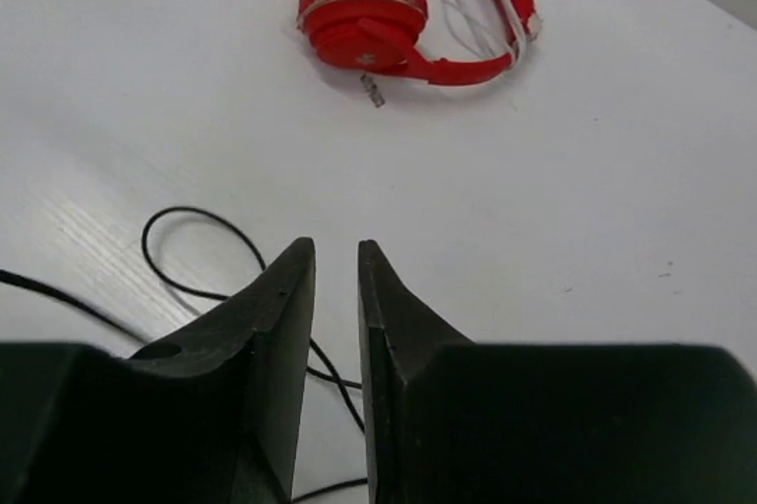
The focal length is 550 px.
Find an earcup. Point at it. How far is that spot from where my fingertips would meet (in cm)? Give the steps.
Where the fingertips would meet: at (334, 252), depth ≈ 14.9 cm
Earcup: at (335, 4), depth ≈ 36.9 cm
Forward = object depth − fingertip depth = 36.9 − 14.9 = 22.0 cm
Right of the fingertips ≈ -0.8 cm
Down from the fingertips ≈ -13.8 cm
Total distance = √(forward² + right² + down²) = √(22.0² + (-0.8)² + (-13.8)²) = 26.0 cm
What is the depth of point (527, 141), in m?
0.431
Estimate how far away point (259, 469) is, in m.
0.069
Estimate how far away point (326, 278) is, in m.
0.361
